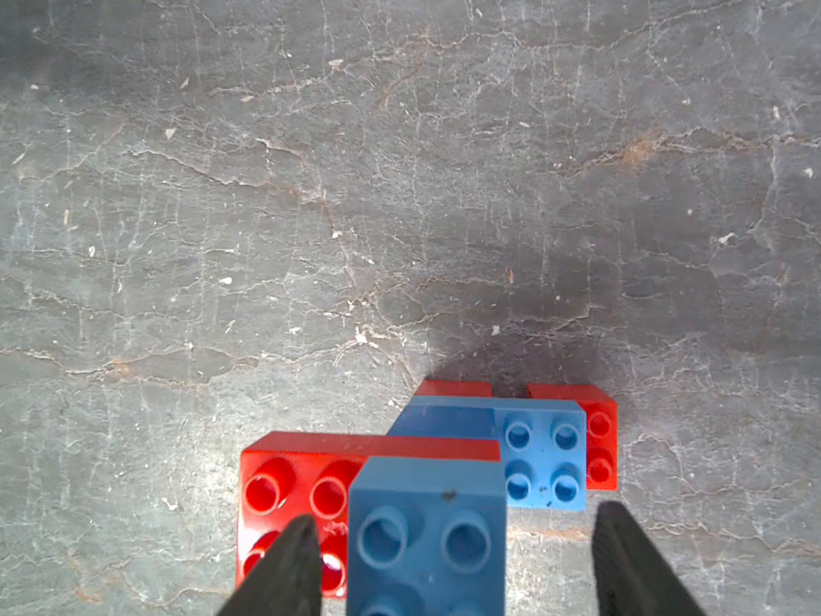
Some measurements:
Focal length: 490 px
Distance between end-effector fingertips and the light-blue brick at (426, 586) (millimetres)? I'd put it at 7 mm.
